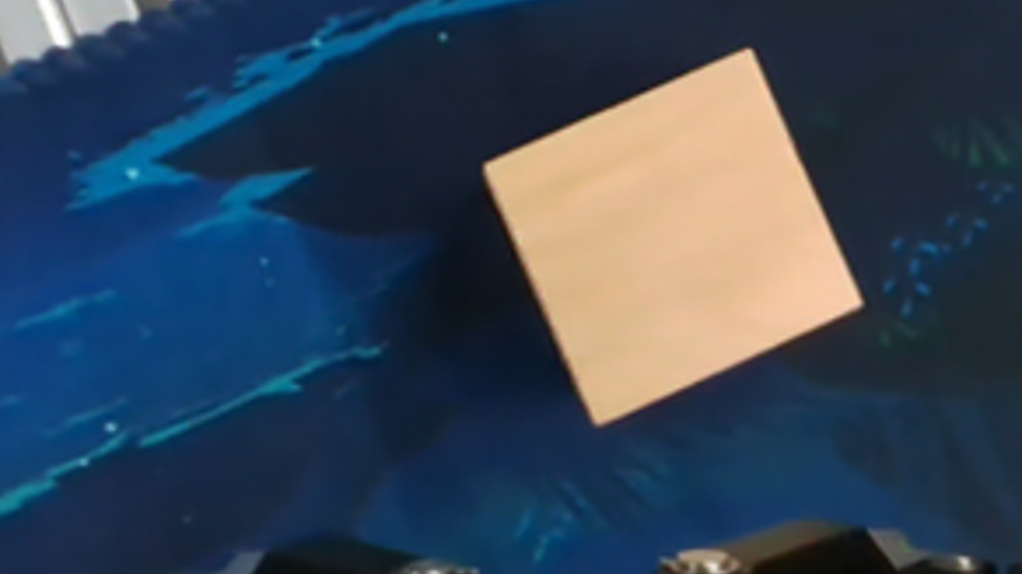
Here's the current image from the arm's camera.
Could you tell me the width of the block?
roughly 6.1 centimeters
